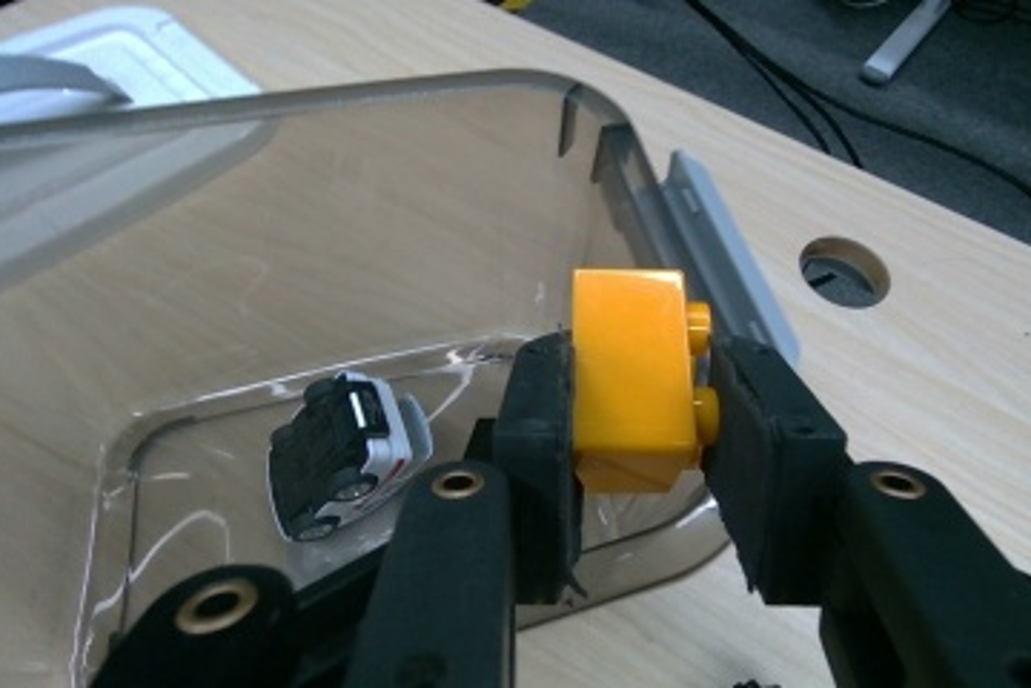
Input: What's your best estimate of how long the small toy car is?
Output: 6 cm
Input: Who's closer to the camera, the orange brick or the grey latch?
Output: the orange brick
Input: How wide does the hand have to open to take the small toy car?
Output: 5 cm
